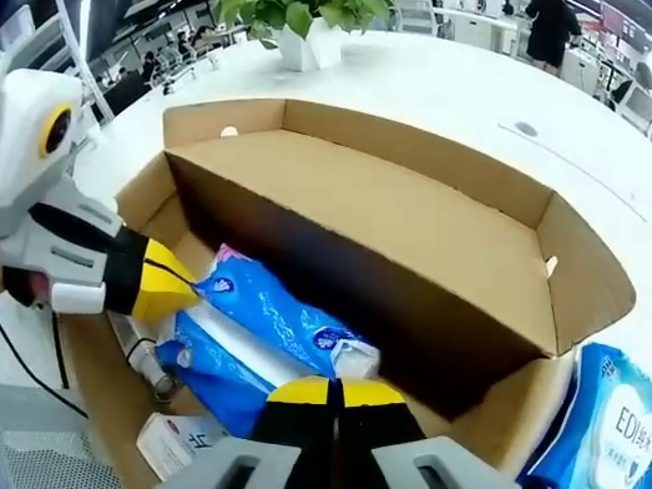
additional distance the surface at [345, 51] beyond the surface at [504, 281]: 48.5 centimetres.
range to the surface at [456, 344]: 9.5 centimetres.
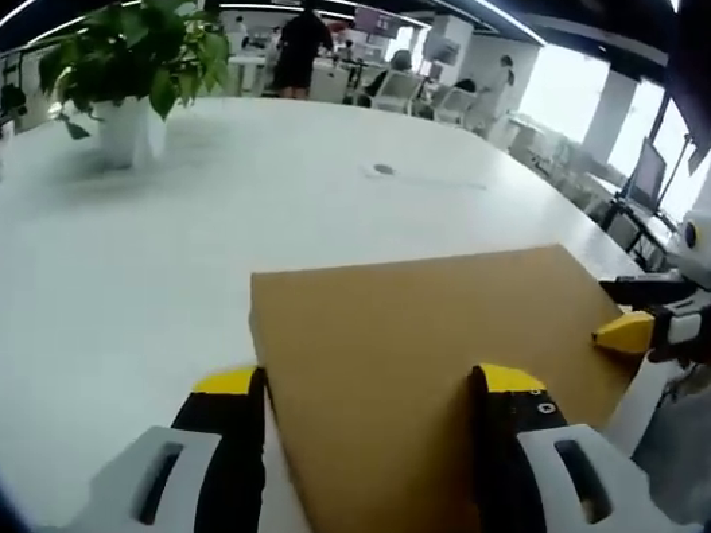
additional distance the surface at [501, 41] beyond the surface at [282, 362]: 395.0 centimetres.
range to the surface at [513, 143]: 396.6 centimetres.
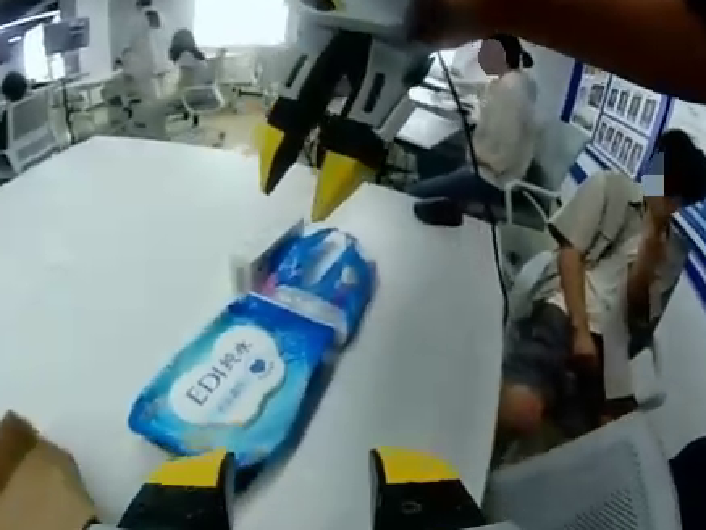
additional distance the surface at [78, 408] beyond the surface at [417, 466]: 13.2 centimetres.
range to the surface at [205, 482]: 7.2 centimetres.
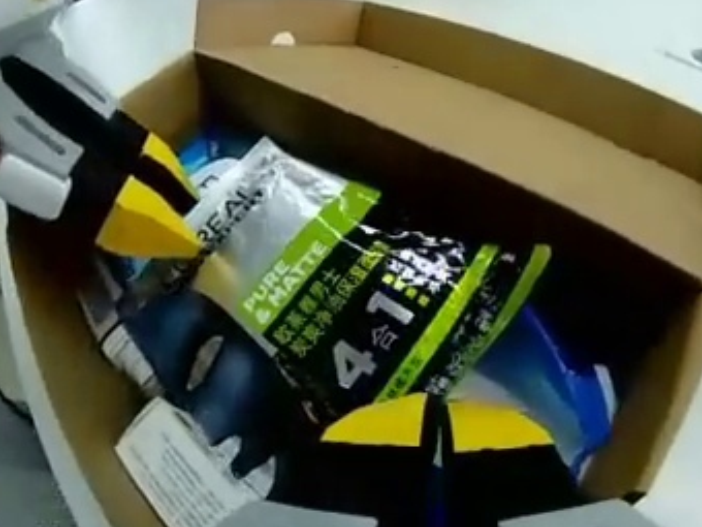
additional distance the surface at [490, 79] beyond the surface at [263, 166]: 6.1 centimetres.
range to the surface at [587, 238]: 11.6 centimetres.
